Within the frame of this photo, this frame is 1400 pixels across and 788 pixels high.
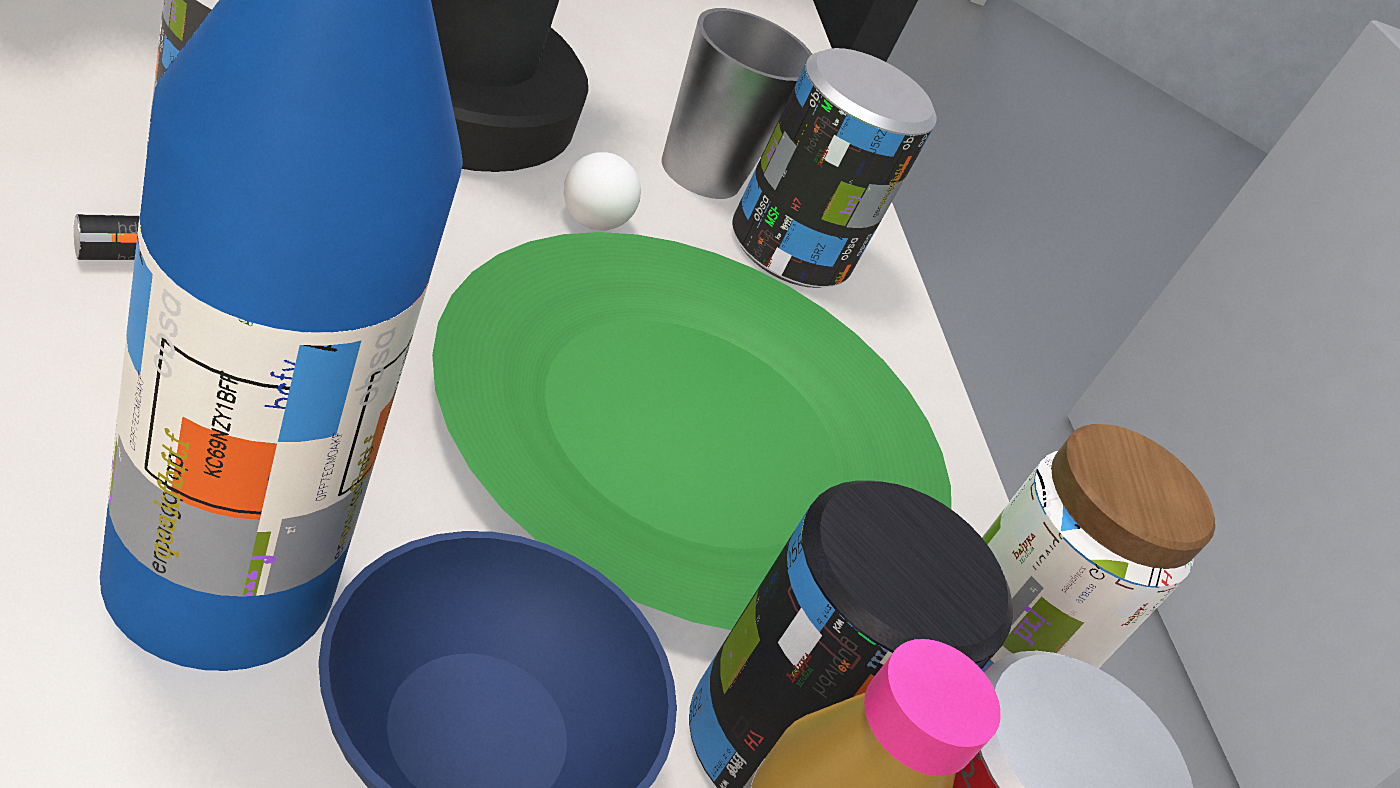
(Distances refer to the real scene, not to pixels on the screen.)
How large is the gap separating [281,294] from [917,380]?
1.402 ft

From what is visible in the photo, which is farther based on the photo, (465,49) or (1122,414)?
(1122,414)

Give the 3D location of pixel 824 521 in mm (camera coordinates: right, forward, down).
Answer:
(39, 406, 40)

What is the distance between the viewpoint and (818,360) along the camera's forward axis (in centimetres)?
64.4

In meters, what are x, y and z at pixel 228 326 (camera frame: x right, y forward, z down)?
(-0.118, 0.322, -0.017)

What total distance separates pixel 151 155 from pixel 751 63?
47.6 centimetres

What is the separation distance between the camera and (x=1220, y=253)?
202.7 cm

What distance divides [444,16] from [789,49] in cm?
19.7

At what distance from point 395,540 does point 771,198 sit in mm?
297

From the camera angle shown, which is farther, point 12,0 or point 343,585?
point 12,0

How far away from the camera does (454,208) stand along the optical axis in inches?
25.26

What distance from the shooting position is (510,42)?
2.151 ft

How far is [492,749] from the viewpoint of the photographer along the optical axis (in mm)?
427

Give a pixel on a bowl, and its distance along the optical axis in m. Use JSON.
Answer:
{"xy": [494, 670], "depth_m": 0.450}

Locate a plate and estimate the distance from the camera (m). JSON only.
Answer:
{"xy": [666, 411], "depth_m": 0.583}

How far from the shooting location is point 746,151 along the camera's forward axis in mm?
716

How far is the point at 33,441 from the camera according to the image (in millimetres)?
453

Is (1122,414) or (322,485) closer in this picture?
(322,485)

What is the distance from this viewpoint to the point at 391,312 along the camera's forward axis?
33.8 cm
